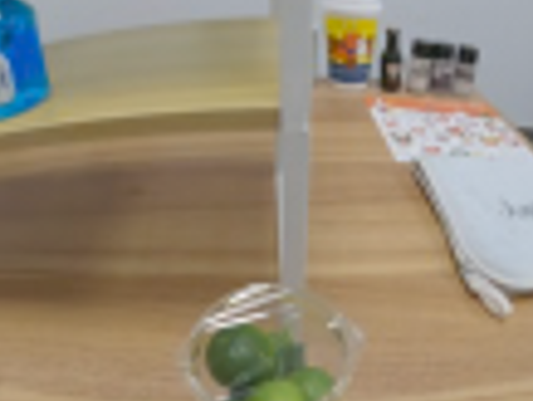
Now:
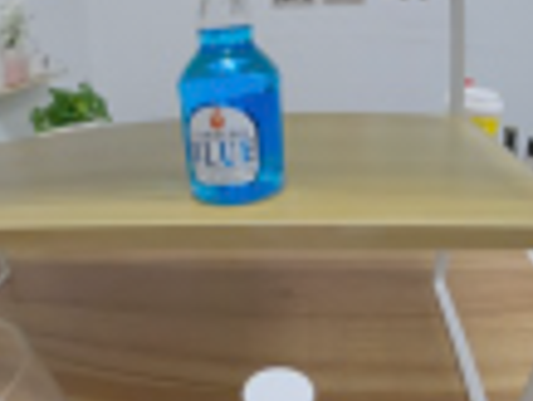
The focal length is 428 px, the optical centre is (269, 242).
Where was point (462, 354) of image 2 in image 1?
[284, 241]
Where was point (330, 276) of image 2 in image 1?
[181, 173]
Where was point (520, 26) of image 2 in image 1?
out of view
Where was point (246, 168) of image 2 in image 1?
[6, 91]
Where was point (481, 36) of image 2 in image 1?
out of view
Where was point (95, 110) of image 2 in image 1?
hidden
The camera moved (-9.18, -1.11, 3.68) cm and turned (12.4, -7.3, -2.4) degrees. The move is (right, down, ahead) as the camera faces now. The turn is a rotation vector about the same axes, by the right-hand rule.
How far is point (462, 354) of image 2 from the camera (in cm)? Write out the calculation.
In image 1: (284, 241)
Lens distortion: too large to triangulate
Depth by eye ≈ 29.0 cm
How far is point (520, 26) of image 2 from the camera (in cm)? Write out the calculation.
In image 1: out of view, so can't triangulate
Depth by eye ≈ 156.1 cm
